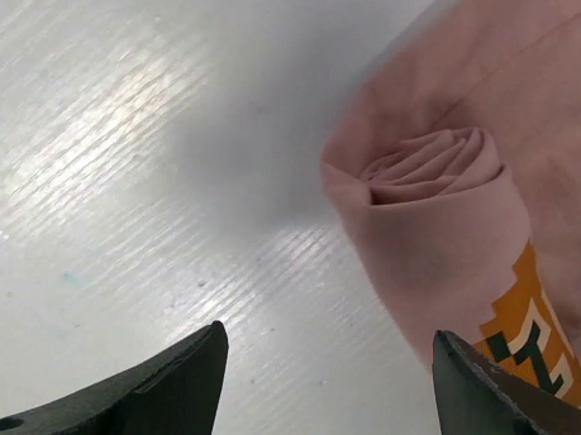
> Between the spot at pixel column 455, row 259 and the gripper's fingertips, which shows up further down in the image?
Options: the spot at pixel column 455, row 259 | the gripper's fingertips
the gripper's fingertips
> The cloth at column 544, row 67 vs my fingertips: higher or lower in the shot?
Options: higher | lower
higher
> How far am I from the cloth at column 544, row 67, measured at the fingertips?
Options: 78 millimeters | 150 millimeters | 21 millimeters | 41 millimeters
150 millimeters
